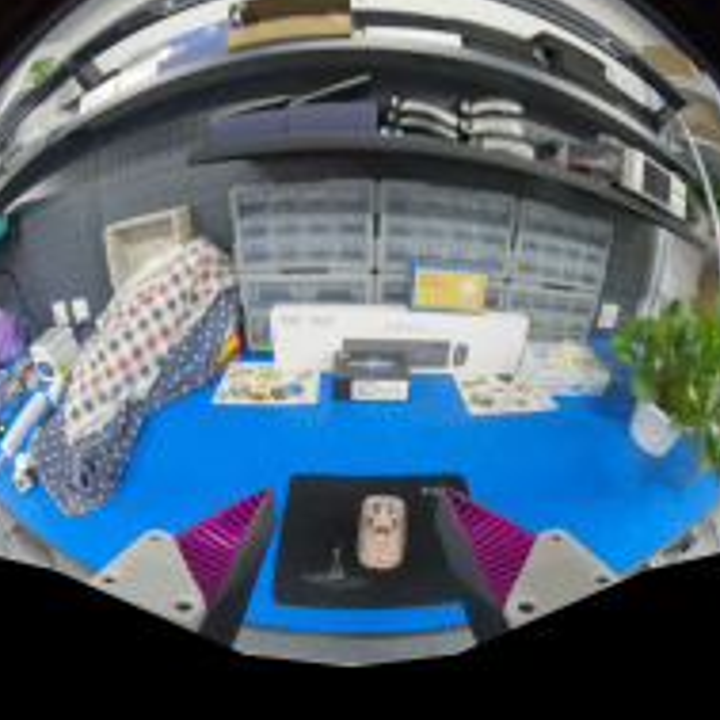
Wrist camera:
Query: Depth reading at the surface at [188, 253]? Reply in plain English.
Result: The distance from the camera to the surface at [188, 253] is 64.0 cm.
Query: Need depth of the surface at [302, 295] from the camera. Reply in plain English.
Result: The distance between the lens and the surface at [302, 295] is 69.6 cm.
Query: How far away from the viewer does the surface at [249, 337] sit? Reply in plain English.
Result: The surface at [249, 337] has a depth from the camera of 74.3 cm.
Query: Distance, the surface at [188, 253] to the surface at [615, 234]? Reply in plain English.
Result: The distance of the surface at [188, 253] from the surface at [615, 234] is about 116.1 cm.
Query: For this image, determine the depth of the surface at [615, 234]. Reply in plain English.
Result: From the lens, the surface at [615, 234] is about 72.0 cm away.
Query: Checking: how far is the surface at [184, 131] from my camera right now? Reply in plain English.
Result: The camera sees the surface at [184, 131] at a depth of 61.5 cm.
